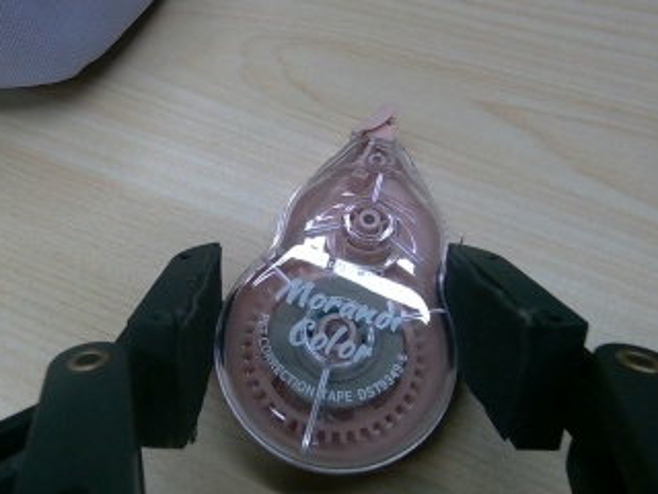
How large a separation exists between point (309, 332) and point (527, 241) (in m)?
0.076

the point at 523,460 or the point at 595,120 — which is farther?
the point at 595,120

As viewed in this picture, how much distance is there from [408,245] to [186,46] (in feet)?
0.379

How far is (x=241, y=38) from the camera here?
0.159 m

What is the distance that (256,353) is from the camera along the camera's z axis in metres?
0.079

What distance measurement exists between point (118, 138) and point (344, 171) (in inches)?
3.13

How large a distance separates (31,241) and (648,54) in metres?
0.210

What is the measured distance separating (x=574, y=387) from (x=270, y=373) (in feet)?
0.157

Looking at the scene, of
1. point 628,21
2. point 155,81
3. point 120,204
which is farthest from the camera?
point 628,21

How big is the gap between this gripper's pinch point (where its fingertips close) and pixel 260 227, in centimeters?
2.5

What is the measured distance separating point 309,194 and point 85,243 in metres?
0.066

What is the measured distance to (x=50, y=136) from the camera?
0.134m

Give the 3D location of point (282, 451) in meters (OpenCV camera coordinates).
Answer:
(-0.008, 0.035, 0.076)

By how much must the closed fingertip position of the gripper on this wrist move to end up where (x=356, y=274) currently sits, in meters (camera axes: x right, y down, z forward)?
(0.006, -0.001, -0.026)

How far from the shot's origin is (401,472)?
0.086 metres

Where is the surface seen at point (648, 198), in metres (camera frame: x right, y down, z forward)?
(0.091, -0.014, 0.136)

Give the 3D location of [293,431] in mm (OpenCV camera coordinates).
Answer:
(-6, 32, 76)

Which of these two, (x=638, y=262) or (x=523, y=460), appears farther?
(x=638, y=262)

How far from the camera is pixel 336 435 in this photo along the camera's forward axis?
0.077 m

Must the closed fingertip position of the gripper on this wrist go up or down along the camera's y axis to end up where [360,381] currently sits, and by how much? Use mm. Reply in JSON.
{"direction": "down", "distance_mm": 17}

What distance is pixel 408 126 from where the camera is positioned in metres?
0.143

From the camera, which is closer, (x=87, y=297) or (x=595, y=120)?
(x=87, y=297)

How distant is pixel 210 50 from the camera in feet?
0.509

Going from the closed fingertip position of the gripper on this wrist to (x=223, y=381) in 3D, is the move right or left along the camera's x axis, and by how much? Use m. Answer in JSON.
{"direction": "left", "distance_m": 0.019}

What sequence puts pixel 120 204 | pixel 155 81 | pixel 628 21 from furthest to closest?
pixel 628 21
pixel 155 81
pixel 120 204

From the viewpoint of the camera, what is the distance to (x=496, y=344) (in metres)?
0.075

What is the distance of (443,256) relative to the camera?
99mm
